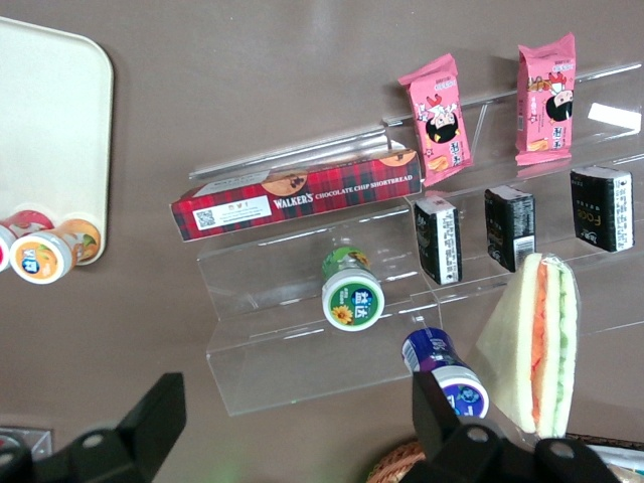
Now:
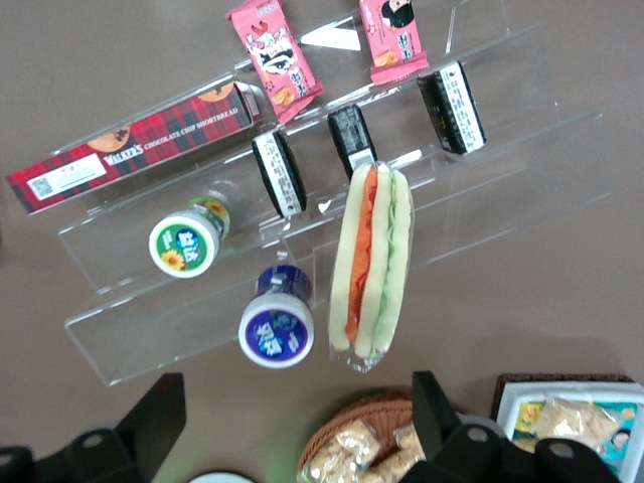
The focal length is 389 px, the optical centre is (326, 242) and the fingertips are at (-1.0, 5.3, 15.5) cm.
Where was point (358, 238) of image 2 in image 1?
[535, 325]
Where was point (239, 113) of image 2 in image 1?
[413, 180]
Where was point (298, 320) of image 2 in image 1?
[480, 396]
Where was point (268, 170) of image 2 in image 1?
[439, 241]
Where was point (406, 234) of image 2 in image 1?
[574, 326]
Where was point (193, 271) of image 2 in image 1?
[358, 326]
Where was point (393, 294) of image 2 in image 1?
[567, 383]
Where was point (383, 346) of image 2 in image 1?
[562, 431]
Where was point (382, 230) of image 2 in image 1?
[555, 320]
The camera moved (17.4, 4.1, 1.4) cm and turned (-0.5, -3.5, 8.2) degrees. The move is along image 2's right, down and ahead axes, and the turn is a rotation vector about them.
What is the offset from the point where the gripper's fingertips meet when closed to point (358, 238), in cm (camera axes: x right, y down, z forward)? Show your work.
Same point in image 1: (535, 325)
Lens distortion: small
Corrected for the turn = (535, 325) rotated by (0.5, 3.5, -8.2) degrees = (576, 291)
Shift in x = 576 - 358 = 218 px
Pixels from centre = 576 - 326 = 250 px
Depth = (focal length * move right - pixels from centre * move ahead) / shift = (389 * 17.4 - 250 * 1.4) / 218 = (6768.6 - 350) / 218 = 6418.6 / 218 = 29.4 cm
Right of the camera = (x - centre x) * depth / focal length = (358 - 326) * 29.4 / 389 = 2.4 cm
Down from the camera = (y - centre y) * depth / focal length = (238 - 242) * 29.4 / 389 = -0.3 cm
Offset = (right, down, depth) - fingertips = (2.4, -0.3, 29.4) - (-1.0, 5.3, 15.5) = (3.4, -5.6, 13.9) cm
If I closed now, would that point be between the fingertips? no
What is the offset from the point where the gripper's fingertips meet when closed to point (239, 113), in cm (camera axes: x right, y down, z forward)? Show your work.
Same point in image 1: (413, 180)
Lens distortion: small
Corrected for the turn = (413, 180) rotated by (0.5, 3.5, -8.2) degrees = (428, 162)
Shift in x = 428 - 239 = 189 px
Pixels from centre = 428 - 326 = 102 px
Depth = (focal length * move right - pixels from centre * move ahead) / shift = (389 * 17.4 - 102 * 1.4) / 189 = (6768.6 - 142.8) / 189 = 6625.8 / 189 = 35.1 cm
Right of the camera = (x - centre x) * depth / focal length = (239 - 326) * 35.1 / 389 = -7.9 cm
Down from the camera = (y - centre y) * depth / focal length = (113 - 242) * 35.1 / 389 = -11.6 cm
Offset = (right, down, depth) - fingertips = (-7.9, -11.6, 35.1) - (-1.0, 5.3, 15.5) = (-6.9, -16.9, 19.6) cm
If I closed now, would that point be between the fingertips? no
